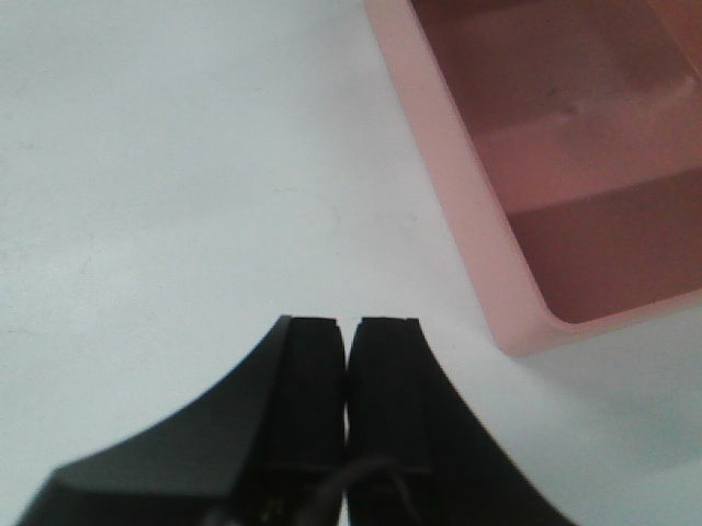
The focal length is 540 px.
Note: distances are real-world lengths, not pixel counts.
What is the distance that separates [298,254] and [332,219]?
34mm

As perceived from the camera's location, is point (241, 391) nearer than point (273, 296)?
Yes

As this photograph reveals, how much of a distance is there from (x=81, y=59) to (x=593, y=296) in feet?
1.328

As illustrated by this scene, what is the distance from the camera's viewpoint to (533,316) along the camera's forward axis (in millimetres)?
250

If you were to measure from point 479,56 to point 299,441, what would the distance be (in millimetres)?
383

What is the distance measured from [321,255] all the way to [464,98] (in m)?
0.158

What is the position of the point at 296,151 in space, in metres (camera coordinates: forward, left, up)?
(0.383, 0.029, 0.062)

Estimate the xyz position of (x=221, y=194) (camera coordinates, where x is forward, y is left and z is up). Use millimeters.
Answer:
(369, 80, 30)

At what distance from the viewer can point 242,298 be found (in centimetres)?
33.3

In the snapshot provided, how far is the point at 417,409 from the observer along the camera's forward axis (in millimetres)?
87

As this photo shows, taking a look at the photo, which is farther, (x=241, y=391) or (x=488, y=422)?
(x=488, y=422)

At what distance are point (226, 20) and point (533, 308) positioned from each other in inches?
13.05

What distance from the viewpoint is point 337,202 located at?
36.6 cm

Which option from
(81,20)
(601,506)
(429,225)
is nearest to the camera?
(601,506)

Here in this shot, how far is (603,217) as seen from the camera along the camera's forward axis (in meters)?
0.355

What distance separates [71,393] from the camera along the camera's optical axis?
319 millimetres

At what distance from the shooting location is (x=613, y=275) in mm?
339

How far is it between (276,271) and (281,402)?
25.6 cm

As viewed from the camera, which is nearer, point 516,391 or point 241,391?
point 241,391

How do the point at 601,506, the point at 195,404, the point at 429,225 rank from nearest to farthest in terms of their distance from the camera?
the point at 195,404, the point at 601,506, the point at 429,225

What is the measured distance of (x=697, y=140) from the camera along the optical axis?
38.0 centimetres

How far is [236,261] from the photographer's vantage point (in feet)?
1.133

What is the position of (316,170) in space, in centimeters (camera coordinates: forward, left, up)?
(37.7, 1.5, 4.8)
